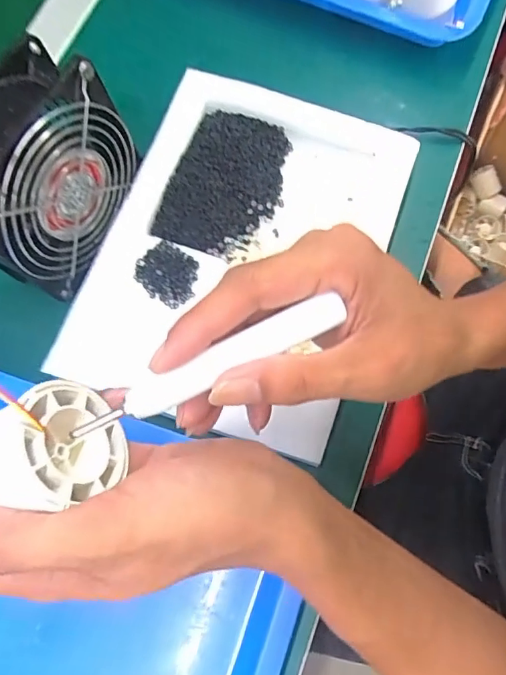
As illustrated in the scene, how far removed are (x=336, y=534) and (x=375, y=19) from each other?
1.300 feet

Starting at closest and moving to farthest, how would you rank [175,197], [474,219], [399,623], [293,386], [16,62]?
[293,386]
[399,623]
[16,62]
[175,197]
[474,219]

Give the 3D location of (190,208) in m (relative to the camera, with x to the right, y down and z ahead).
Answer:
(-0.041, -0.092, 0.351)

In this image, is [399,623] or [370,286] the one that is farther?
[399,623]

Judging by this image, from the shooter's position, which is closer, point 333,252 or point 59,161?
point 333,252

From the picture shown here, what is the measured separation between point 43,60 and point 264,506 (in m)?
0.281

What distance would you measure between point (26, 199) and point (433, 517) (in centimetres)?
42.0

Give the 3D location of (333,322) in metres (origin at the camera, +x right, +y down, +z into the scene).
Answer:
(0.035, -0.006, 0.200)

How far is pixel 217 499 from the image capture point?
18.9cm

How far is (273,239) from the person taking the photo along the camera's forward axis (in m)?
0.352

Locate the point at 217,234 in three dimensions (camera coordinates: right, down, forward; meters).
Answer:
(-0.022, -0.073, 0.348)

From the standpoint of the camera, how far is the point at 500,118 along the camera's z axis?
2.604ft

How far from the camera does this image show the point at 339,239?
0.194 metres

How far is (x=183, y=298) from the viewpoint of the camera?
1.075 ft

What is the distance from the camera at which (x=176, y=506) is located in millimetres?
184

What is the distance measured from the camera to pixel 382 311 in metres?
0.201

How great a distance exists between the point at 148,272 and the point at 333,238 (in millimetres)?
171

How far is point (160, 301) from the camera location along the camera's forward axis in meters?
0.328

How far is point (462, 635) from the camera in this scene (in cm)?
23.8

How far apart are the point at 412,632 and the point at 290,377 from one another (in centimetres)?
14.4

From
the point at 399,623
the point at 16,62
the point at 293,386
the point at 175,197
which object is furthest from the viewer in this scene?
the point at 175,197

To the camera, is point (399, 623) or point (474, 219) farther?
point (474, 219)

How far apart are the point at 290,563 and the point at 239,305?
0.110 metres
